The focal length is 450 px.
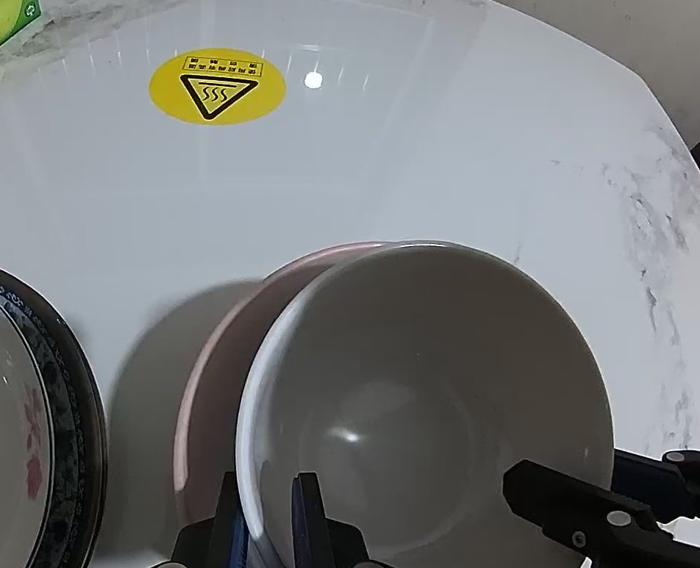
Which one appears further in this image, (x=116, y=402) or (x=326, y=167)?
(x=326, y=167)

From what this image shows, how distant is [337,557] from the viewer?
76 millimetres

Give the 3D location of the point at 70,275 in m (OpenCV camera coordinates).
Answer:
(-0.142, -0.010, 0.203)

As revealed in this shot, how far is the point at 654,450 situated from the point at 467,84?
0.339 metres

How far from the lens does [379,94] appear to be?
1.105 ft

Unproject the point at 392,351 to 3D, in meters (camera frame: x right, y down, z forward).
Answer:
(0.015, 0.023, 0.154)

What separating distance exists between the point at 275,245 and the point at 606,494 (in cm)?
19.7

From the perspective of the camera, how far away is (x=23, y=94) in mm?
254

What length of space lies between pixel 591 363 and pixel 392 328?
6.7 cm

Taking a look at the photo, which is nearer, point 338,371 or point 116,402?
point 338,371

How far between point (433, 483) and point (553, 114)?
406mm

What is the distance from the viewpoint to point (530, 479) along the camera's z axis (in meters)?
0.120

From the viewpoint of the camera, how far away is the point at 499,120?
37.1cm

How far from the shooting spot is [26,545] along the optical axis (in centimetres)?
11.3

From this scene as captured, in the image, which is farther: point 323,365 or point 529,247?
point 529,247

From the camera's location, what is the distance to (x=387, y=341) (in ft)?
0.496

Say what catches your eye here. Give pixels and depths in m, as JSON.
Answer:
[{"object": "blue-rimmed plate", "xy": [77, 400], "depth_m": 0.153}, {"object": "pink bowl", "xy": [208, 384], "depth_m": 0.120}, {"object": "white marble table", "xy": [349, 179], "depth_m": 0.281}, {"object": "yellow heat-warning sticker", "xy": [218, 87], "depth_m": 0.295}, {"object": "white bowl", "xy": [423, 415], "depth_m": 0.162}]

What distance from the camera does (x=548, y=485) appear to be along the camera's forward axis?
0.114 meters
